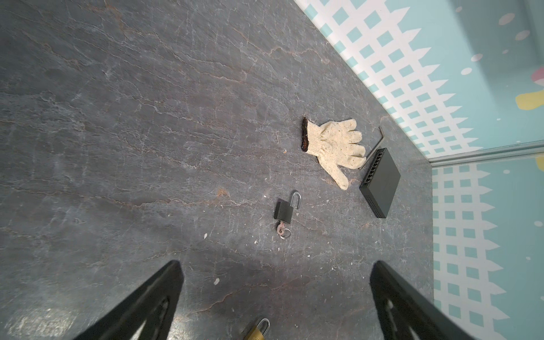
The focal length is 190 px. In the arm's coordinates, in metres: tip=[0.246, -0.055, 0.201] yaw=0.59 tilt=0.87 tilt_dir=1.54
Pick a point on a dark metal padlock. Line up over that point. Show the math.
Dark metal padlock: at (284, 207)
Spot straight below the gripper: (189, 233)
Gap right in the picture ≈ 0.149 m
Gap up in the picture ≈ 0.032 m
Picture right, in the arm's axes = (cos(yaw), sin(yaw)) = (cos(0.59), sin(0.59)) = (0.831, 0.556)
Picture up, in the arm's axes = (-sin(yaw), cos(yaw)) = (-0.556, 0.831)
Move = gap right × picture right + gap up × picture up = 0.149 × (0.831, 0.556) + 0.032 × (-0.556, 0.831) = (0.106, 0.109) m
Goal = tip + move = (0.246, -0.055) + (0.106, 0.109) = (0.352, 0.054) m
Distance to move = √(0.106² + 0.109²) = 0.152 m
Lined up before the move (within 0.02 m)? 0.152 ≥ 0.02, so no
